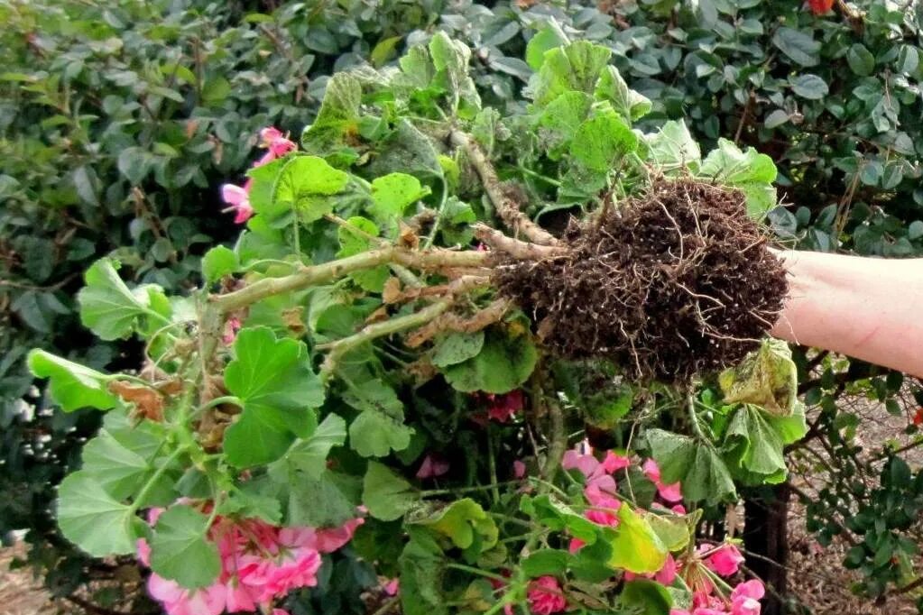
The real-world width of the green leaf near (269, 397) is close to 8.1 centimetres.
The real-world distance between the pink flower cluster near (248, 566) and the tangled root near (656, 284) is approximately 34.9 centimetres.
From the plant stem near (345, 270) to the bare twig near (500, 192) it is 14.5 centimetres.
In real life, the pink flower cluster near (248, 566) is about 15.5 centimetres long.
